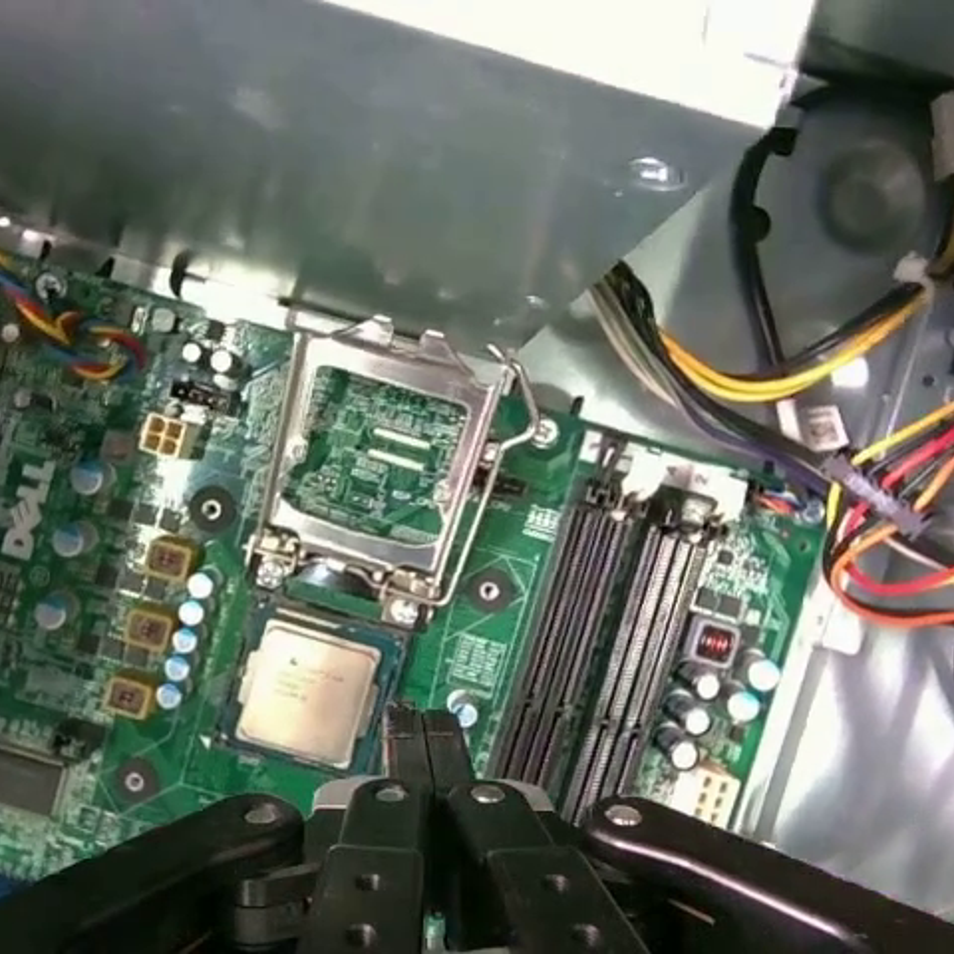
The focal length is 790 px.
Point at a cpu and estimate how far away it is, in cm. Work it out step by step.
Location: (301, 686)
Edge pixels: (288, 756), (331, 627)
Span in the image = sqrt((331 - 288)^2 + (756 - 627)^2) = 136 px
True span ≈ 3.5 cm
Distance from the camera = focal length * true span / span in the image = 790 * 3.5 / 136 = 20.3 cm
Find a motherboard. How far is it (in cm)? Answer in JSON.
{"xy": [58, 595], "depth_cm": 20.5}
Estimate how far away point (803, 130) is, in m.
0.211
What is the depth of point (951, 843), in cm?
22.5
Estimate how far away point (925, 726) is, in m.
0.224
